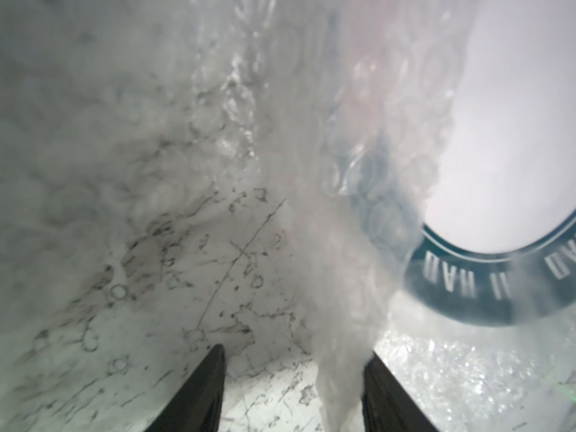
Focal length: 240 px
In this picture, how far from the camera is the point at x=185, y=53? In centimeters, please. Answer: 7.3
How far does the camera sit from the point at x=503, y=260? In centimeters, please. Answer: 11.0
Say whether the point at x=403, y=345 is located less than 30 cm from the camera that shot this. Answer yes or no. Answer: Yes
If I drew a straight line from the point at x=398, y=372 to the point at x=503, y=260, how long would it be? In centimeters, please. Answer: 6.9
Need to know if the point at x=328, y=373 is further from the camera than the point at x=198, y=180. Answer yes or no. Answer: Yes
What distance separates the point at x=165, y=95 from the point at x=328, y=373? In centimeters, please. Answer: 11.7
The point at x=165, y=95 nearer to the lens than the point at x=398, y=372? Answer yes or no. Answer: Yes
